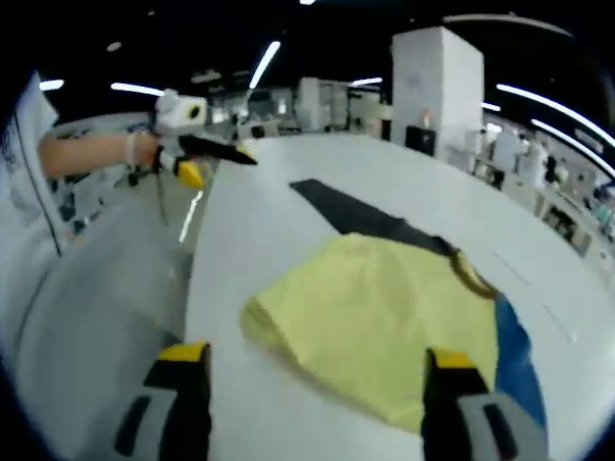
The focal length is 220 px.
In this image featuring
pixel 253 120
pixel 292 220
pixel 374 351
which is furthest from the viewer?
pixel 253 120

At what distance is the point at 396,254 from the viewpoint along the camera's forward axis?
0.331 metres

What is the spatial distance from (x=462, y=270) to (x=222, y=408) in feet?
1.269

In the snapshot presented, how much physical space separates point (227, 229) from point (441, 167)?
3.423 feet

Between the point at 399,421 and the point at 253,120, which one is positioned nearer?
the point at 399,421

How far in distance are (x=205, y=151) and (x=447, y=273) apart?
0.447 m

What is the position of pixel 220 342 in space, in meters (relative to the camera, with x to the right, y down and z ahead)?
(-0.102, 0.126, 0.209)

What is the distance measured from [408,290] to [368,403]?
0.165 m

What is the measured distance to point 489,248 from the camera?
0.349 meters

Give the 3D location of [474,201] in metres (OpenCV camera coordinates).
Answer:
(0.572, -0.115, 0.571)

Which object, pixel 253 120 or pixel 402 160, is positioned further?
pixel 253 120

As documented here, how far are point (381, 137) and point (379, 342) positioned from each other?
3770 millimetres

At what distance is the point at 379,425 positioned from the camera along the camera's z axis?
0.126 metres

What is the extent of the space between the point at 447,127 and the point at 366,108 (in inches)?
137.45

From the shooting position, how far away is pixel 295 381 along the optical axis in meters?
0.173

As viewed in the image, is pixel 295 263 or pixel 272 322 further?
pixel 295 263

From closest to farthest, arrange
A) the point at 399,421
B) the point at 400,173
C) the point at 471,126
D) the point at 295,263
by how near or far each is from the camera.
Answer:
the point at 399,421 < the point at 295,263 < the point at 400,173 < the point at 471,126

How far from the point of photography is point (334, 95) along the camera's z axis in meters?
5.157

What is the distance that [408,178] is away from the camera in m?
0.694

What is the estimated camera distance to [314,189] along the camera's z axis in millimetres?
582

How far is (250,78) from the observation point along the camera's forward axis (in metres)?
4.596

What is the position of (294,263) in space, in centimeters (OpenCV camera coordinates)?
(-2.0, 5.1, 32.4)

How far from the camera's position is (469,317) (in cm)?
21.3
